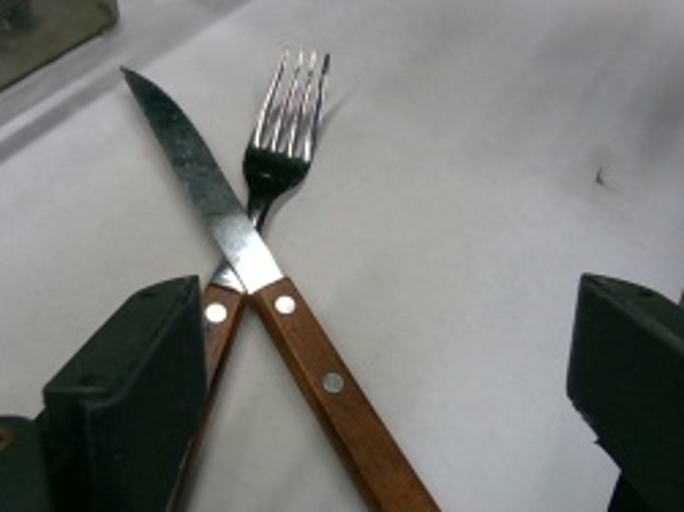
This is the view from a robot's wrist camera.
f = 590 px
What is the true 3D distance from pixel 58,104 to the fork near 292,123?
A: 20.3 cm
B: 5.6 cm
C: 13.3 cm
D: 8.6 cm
D
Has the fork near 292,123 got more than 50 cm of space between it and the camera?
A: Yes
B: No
B
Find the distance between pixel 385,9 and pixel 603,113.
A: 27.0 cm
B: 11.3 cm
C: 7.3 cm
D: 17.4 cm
B
